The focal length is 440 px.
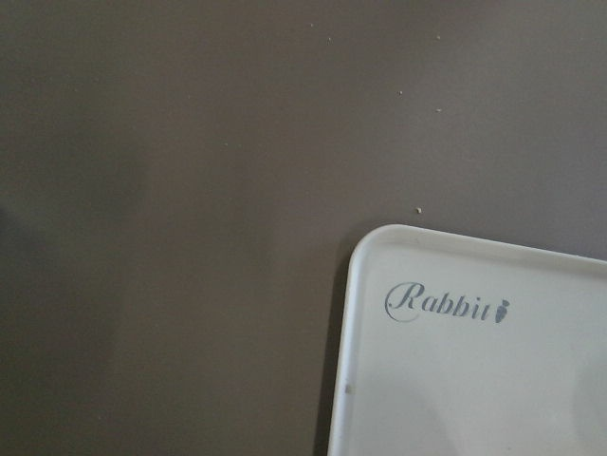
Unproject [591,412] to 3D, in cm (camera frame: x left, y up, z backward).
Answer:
(-20.0, -12.7, -30.5)

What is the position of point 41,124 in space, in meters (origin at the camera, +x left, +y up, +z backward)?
(0.184, 0.074, -0.308)

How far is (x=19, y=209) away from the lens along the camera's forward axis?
11.60 inches

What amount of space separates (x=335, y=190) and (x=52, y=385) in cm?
22.4

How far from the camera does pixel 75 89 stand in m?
0.315

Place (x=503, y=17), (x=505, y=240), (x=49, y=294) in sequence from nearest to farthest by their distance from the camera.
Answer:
1. (x=49, y=294)
2. (x=505, y=240)
3. (x=503, y=17)

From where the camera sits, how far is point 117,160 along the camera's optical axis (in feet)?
1.011

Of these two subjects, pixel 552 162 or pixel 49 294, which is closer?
pixel 49 294

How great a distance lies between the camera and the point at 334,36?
13.61 inches

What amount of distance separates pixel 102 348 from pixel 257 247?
11.8cm

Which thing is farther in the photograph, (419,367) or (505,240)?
(505,240)

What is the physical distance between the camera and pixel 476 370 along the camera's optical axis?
0.994 ft

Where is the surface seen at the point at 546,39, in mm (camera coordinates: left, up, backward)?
(-203, 159, -367)

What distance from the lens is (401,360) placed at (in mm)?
299

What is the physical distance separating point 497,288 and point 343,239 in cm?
11.6

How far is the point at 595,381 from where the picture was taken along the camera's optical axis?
310 millimetres

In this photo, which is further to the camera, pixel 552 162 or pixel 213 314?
pixel 552 162

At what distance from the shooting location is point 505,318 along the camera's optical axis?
12.31 inches

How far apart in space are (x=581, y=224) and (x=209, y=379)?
0.968 ft

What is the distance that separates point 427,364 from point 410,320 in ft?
0.102

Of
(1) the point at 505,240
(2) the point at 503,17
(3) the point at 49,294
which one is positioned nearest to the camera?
(3) the point at 49,294

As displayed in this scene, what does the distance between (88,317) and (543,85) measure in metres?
0.384

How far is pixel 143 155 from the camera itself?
31.1cm
